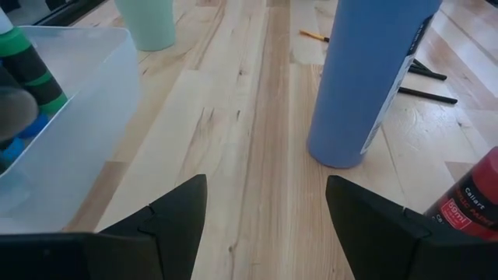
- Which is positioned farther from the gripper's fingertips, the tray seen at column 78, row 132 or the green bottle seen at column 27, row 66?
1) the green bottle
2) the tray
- 1
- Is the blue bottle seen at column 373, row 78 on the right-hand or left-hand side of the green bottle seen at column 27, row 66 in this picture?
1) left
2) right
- 2
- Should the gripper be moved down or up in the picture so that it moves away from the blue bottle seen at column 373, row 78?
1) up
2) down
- 2
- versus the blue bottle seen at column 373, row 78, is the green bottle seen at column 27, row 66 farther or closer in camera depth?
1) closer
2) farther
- 2
